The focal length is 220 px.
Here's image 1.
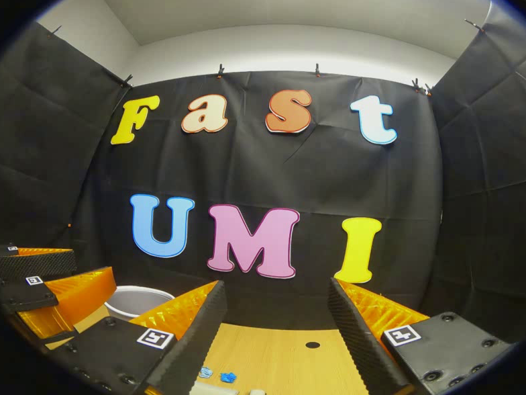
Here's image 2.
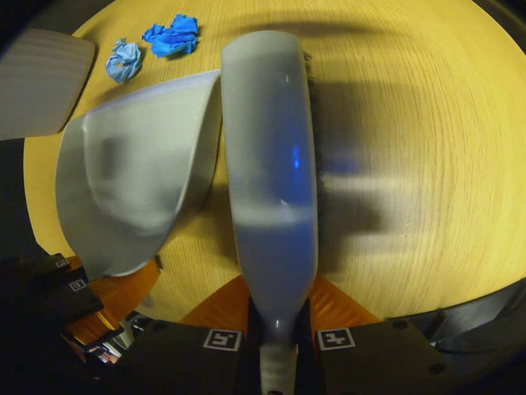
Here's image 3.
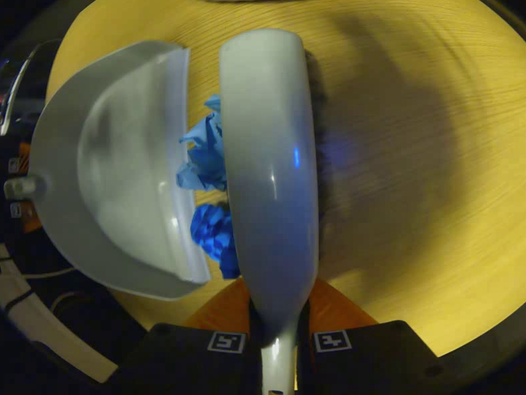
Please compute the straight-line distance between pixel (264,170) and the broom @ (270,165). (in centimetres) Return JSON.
{"estimate_cm": 0.3}
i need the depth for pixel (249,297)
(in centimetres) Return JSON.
{"estimate_cm": 10.4}
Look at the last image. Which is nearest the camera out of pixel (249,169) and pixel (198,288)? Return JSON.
{"estimate": "pixel (249,169)"}
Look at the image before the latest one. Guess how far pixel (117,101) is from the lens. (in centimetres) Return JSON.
{"estimate_cm": 18.2}
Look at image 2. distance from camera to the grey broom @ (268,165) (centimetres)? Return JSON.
{"estimate_cm": 8.0}
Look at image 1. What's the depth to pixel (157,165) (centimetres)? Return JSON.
{"estimate_cm": 93.6}
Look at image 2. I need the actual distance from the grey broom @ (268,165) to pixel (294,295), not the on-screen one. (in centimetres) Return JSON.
{"estimate_cm": 6.4}
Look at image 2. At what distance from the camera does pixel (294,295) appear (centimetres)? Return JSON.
{"estimate_cm": 8.9}
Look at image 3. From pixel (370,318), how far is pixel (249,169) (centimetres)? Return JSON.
{"estimate_cm": 9.1}
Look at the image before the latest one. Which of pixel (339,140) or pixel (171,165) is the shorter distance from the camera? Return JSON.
{"estimate": "pixel (339,140)"}
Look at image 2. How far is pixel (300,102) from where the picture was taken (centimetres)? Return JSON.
{"estimate_cm": 7.9}
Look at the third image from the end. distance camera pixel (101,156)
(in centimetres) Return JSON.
{"estimate_cm": 100.3}
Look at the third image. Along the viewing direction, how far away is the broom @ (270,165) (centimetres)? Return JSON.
{"estimate_cm": 7.9}
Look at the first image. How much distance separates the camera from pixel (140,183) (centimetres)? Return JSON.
{"estimate_cm": 93.8}
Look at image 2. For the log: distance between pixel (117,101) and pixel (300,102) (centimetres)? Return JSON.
{"estimate_cm": 21.7}
